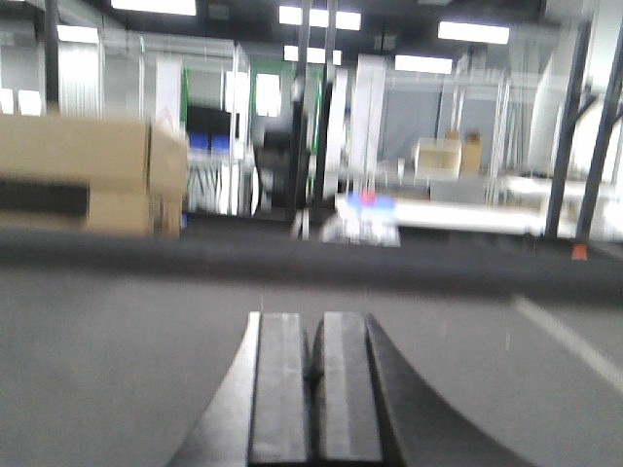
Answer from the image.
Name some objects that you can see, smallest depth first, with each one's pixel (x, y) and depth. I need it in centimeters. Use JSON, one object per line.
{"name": "brown cardboard box", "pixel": [44, 148], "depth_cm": 92.8}
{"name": "brown cardboard box", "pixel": [167, 157], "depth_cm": 104.9}

